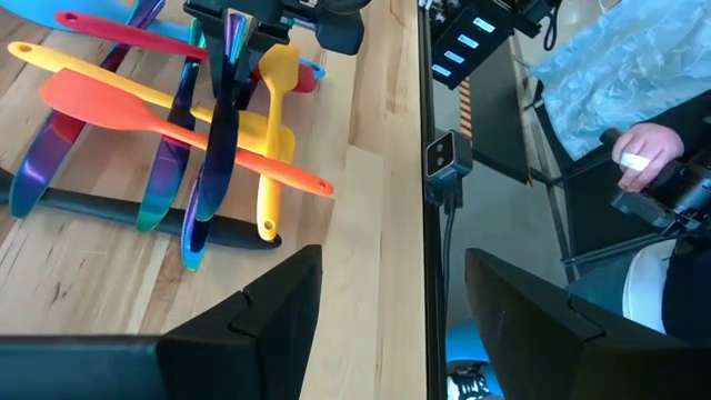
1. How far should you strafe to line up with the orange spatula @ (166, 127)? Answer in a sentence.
Measured left/right from the fingertips, the orange spatula @ (166, 127) sits 148 millimeters to the left.
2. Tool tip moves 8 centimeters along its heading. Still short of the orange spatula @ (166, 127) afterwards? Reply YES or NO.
YES
